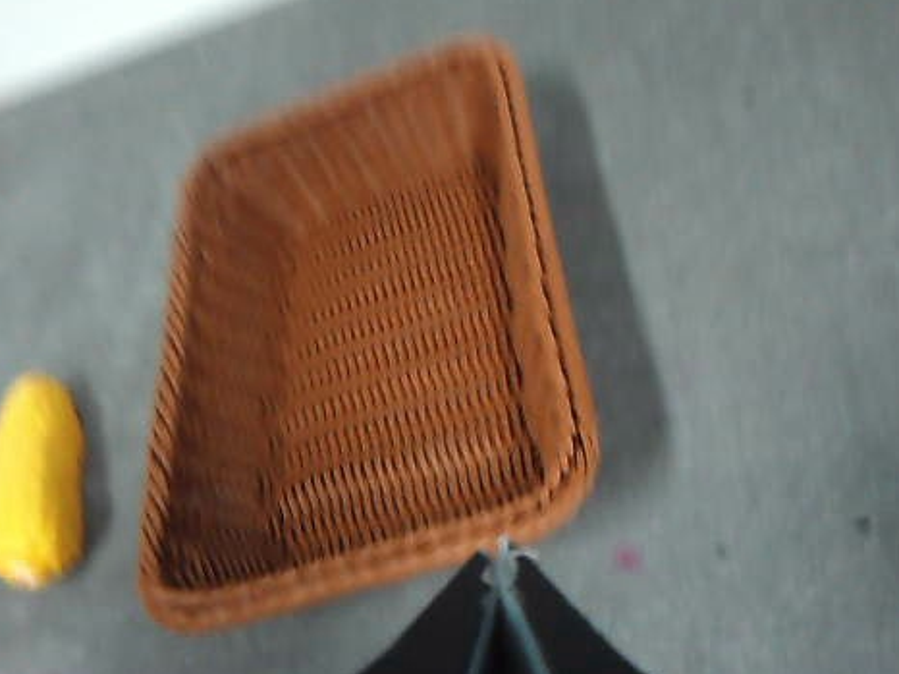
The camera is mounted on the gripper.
(1) Along the gripper's pointing direction, would the basket at pixel (375, 400) lie beyond a 400mm advance?
Solution: no
(2) Is the basket at pixel (375, 400) located at the right of the gripper, in this picture?
Solution: no
